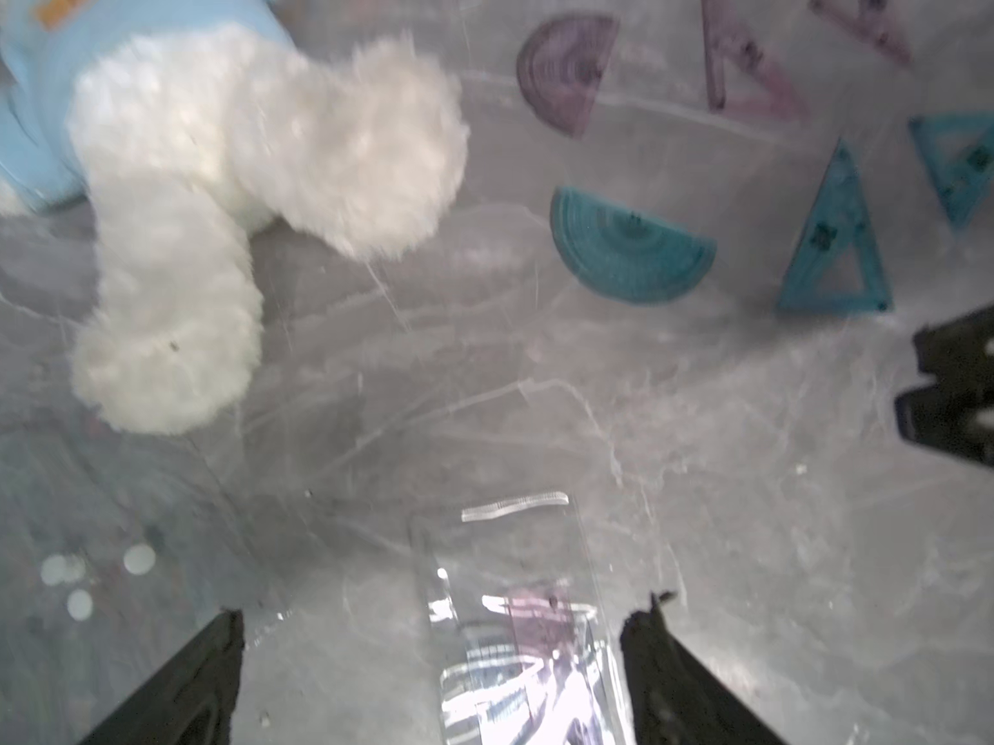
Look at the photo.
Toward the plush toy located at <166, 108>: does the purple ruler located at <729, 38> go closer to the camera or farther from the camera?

Closer.

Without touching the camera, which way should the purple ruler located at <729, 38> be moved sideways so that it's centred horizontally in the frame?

Left.

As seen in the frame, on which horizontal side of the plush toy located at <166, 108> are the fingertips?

Right.

